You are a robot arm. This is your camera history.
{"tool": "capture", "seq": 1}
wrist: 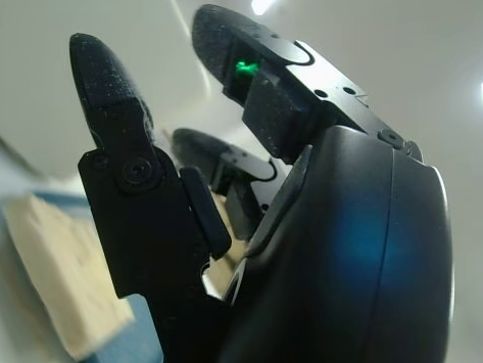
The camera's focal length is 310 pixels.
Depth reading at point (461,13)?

180.1 cm.

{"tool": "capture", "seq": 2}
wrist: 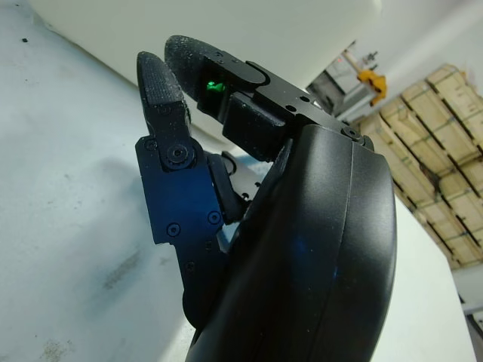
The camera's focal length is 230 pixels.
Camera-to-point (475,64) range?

260.7 cm.

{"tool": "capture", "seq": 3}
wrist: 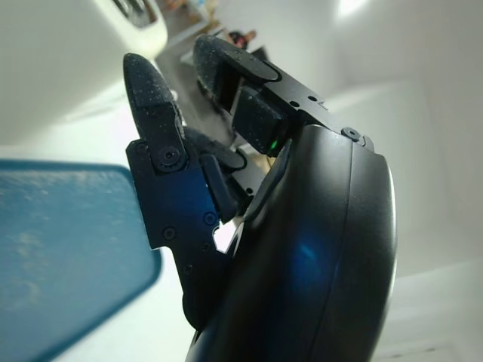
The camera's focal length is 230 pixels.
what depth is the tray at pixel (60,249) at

20.5 cm.

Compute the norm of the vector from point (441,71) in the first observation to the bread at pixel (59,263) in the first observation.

248.4 cm.

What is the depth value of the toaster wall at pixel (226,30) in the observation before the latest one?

15.9 cm.

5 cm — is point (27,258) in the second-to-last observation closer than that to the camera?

Nope.

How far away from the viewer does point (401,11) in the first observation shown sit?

207.7 cm.

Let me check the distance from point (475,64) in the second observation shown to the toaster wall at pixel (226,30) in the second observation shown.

402.2 cm.

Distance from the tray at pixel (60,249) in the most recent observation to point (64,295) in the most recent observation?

4.0 cm.

